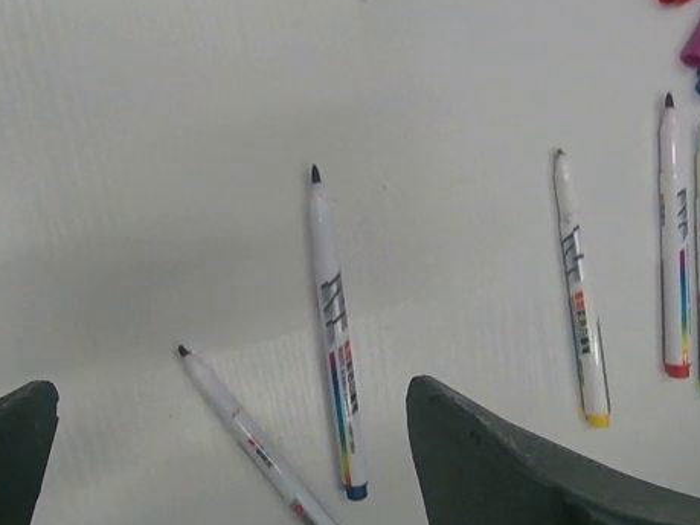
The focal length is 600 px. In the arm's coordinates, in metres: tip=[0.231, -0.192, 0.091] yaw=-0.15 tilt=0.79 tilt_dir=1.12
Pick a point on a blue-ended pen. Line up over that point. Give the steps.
Blue-ended pen: at (333, 339)
Where the gripper would land: (181, 341)
Gap right in the picture ≈ 0.058 m
Gap up in the picture ≈ -0.001 m
Picture right, in the arm's axes = (cos(yaw), sin(yaw)) = (cos(-0.15), sin(-0.15)) = (0.989, -0.149)
Picture up, in the arm's axes = (-sin(yaw), cos(yaw)) = (0.149, 0.989)
Move = gap right × picture right + gap up × picture up = 0.058 × (0.989, -0.149) + (-0.001) × (0.149, 0.989) = (0.057, -0.010) m
Target = tip + move = (0.231, -0.192) + (0.057, -0.010) = (0.288, -0.202) m
Distance to move = √(0.057² + (-0.010)²) = 0.058 m
Lined up before the move (within 0.02 m)? 0.058 ≥ 0.02, so no
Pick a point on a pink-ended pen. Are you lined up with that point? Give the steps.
Pink-ended pen: at (270, 464)
Where the gripper would land: (181, 341)
Gap right in the picture ≈ 0.034 m
Gap up in the picture ≈ -0.051 m
Picture right, in the arm's axes = (cos(yaw), sin(yaw)) = (cos(-0.15), sin(-0.15)) = (0.989, -0.149)
Picture up, in the arm's axes = (-sin(yaw), cos(yaw)) = (0.149, 0.989)
Move = gap right × picture right + gap up × picture up = 0.034 × (0.989, -0.149) + (-0.051) × (0.149, 0.989) = (0.026, -0.056) m
Target = tip + move = (0.231, -0.192) + (0.026, -0.056) = (0.257, -0.248) m
Distance to move = √(0.026² + (-0.056)²) = 0.062 m
Lined up (within 0.02 m)? 0.062 ≥ 0.02, so no
